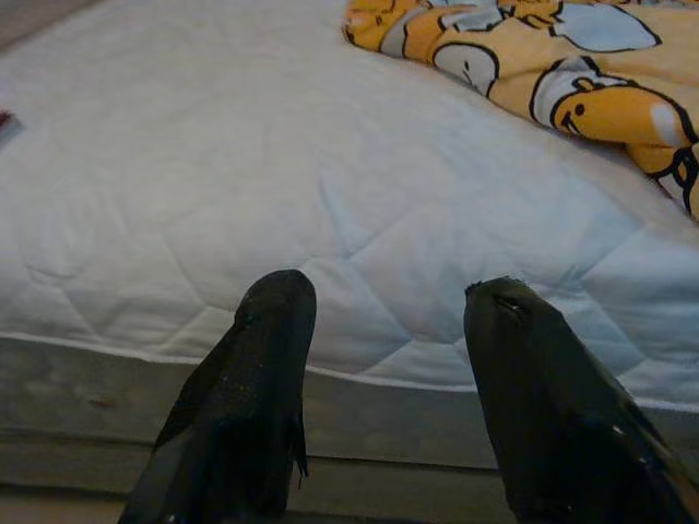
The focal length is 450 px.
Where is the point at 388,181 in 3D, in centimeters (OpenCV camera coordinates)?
(3.3, -8.0, 43.1)

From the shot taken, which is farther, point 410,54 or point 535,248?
point 410,54

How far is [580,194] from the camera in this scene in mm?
385

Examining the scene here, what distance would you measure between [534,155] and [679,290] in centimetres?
16.9

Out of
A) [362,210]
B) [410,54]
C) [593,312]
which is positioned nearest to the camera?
[593,312]

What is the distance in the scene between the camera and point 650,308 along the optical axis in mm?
350

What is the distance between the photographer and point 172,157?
0.519 meters

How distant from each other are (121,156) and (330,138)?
25.7 cm

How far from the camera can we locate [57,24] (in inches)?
39.50

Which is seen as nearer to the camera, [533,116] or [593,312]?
[593,312]

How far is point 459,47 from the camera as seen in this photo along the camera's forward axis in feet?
1.723

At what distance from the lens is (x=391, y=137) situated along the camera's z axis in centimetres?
48.4

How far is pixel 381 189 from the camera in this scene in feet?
1.394

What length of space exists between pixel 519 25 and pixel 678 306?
34.8 cm

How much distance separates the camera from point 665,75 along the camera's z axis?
1.298 ft

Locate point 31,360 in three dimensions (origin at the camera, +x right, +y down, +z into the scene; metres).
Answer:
(-0.348, 0.104, 0.480)

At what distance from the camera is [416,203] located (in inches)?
16.02

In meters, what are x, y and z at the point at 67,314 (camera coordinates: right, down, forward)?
(-0.284, 0.050, 0.441)

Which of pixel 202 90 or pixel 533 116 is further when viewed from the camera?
pixel 202 90

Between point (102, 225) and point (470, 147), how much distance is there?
38.4 centimetres

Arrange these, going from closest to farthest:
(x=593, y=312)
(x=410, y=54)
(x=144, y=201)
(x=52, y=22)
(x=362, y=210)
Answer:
(x=593, y=312) < (x=362, y=210) < (x=144, y=201) < (x=410, y=54) < (x=52, y=22)

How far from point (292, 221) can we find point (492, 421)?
0.350 metres

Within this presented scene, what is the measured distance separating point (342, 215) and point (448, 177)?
107 millimetres
